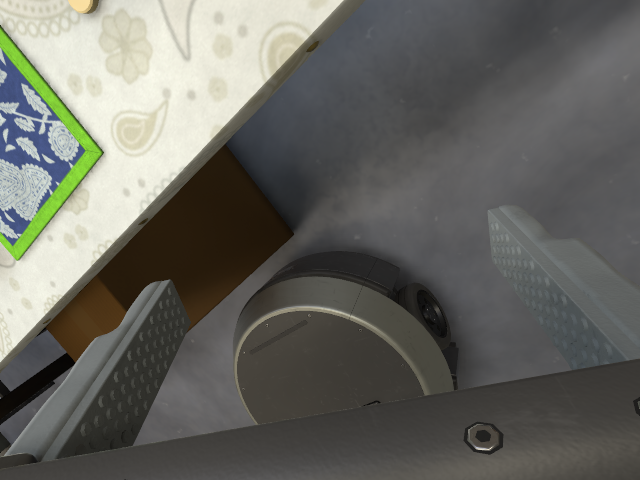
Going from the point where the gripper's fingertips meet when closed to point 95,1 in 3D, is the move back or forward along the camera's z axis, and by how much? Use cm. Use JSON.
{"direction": "forward", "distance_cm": 10.1}

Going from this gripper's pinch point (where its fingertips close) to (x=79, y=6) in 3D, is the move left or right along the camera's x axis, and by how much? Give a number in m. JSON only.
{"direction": "left", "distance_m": 0.145}

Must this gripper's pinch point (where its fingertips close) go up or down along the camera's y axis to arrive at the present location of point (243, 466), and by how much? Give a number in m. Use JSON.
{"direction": "down", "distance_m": 0.021}

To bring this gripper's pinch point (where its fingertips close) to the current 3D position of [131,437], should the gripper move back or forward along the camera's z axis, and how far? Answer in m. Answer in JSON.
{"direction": "back", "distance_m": 0.039}

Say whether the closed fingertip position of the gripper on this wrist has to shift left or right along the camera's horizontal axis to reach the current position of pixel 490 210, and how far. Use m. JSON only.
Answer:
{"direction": "right", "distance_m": 0.052}

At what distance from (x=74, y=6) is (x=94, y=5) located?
0.01 meters

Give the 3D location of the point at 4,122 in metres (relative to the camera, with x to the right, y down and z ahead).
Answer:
(-0.231, -0.086, 0.315)

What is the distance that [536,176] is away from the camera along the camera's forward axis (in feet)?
2.94

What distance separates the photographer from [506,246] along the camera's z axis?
12.8 centimetres

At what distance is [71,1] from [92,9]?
0.043 feet

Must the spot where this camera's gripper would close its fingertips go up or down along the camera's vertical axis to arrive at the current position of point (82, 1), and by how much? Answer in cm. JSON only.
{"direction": "up", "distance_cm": 15.0}

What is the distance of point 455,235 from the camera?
100.2cm

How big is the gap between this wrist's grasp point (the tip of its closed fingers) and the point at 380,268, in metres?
0.85

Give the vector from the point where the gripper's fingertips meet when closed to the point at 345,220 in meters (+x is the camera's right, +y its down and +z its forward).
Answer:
(0.061, -0.059, 0.931)

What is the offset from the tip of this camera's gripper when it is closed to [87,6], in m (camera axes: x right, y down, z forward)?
(-0.140, -0.148, 0.101)

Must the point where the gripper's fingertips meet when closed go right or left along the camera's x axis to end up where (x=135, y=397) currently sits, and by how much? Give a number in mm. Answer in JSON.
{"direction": "left", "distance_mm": 54}

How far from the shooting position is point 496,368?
1.09 m

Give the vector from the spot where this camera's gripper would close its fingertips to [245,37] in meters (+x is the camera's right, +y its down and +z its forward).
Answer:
(-0.044, -0.120, 0.082)

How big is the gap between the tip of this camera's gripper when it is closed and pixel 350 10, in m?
0.15
